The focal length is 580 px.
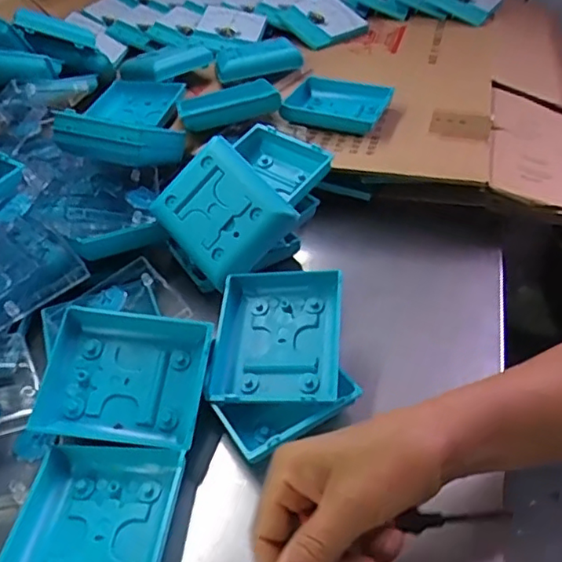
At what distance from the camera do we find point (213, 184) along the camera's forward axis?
491 millimetres

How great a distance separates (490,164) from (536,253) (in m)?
0.788

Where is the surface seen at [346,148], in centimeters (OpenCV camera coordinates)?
(7.1, -14.4, 62.8)

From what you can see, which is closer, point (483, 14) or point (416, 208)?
point (416, 208)

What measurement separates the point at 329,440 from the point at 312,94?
0.518 meters

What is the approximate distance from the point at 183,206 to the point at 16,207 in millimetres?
134

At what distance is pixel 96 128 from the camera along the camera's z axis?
21.01 inches

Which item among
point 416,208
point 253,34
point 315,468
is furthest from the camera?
point 253,34

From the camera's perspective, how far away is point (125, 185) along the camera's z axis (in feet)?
1.981

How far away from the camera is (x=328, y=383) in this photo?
1.383 feet

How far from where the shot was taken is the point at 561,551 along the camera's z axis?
98.9 cm

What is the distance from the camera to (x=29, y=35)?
0.664 metres

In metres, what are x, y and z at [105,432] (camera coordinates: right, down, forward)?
(-0.124, 0.107, 0.409)

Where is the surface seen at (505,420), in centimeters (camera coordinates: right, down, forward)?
(12.2, 7.6, 31.5)

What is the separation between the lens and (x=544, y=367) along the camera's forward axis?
34.6 centimetres

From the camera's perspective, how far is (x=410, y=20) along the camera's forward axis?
964mm

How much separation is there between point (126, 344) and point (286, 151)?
9.42 inches

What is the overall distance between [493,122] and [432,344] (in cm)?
30.4

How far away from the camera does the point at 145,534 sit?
36.2cm

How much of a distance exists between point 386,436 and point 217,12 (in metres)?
0.798

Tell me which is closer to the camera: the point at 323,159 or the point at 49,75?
the point at 323,159

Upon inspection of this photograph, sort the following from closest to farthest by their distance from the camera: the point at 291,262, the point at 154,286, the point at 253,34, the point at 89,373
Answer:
the point at 89,373
the point at 154,286
the point at 291,262
the point at 253,34
